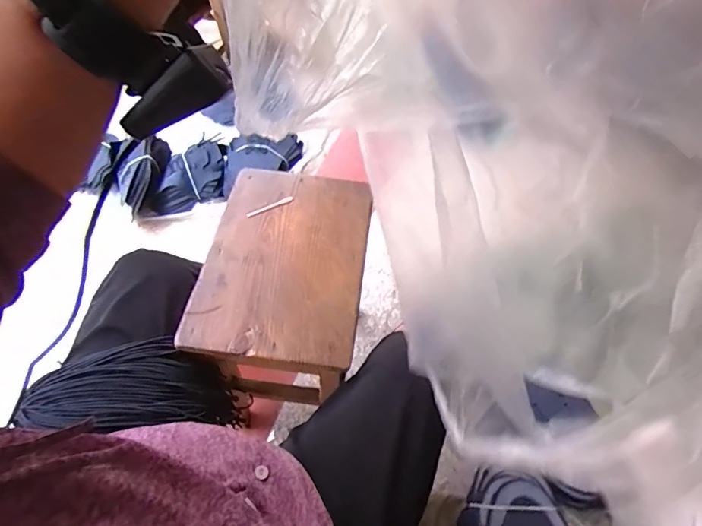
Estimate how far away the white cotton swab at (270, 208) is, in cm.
69.6
